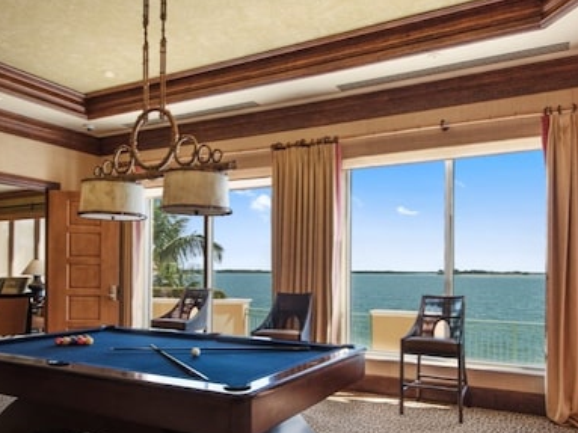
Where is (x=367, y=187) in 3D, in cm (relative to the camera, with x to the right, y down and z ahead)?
(91, -32, 582)

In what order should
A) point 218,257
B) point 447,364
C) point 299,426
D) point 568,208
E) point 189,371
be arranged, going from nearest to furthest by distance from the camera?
point 189,371 < point 299,426 < point 568,208 < point 447,364 < point 218,257

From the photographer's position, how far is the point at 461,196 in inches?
193

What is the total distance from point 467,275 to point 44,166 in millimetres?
5167

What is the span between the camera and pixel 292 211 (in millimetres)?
5371

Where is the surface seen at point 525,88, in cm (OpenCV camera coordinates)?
(207, -111, 440)

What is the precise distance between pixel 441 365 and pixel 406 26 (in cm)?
308

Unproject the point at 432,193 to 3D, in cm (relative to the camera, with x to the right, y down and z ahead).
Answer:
(148, -22, 515)

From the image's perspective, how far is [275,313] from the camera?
5070 mm

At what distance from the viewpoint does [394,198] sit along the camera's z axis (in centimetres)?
951

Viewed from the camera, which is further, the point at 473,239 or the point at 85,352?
the point at 473,239

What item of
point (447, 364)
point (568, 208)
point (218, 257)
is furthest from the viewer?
point (218, 257)

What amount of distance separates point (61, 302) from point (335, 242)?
3686 millimetres

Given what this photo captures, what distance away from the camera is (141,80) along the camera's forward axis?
18.2ft

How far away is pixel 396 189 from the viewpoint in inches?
373

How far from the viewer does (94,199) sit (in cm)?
305

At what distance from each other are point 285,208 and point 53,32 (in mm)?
2524

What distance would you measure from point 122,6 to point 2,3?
2.82 feet

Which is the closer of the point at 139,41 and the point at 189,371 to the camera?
the point at 189,371

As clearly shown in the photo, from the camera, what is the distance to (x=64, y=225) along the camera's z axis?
6.57 metres

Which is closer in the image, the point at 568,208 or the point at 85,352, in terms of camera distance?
the point at 85,352

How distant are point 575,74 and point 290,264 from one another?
313 centimetres

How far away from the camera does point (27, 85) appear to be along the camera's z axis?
559 cm
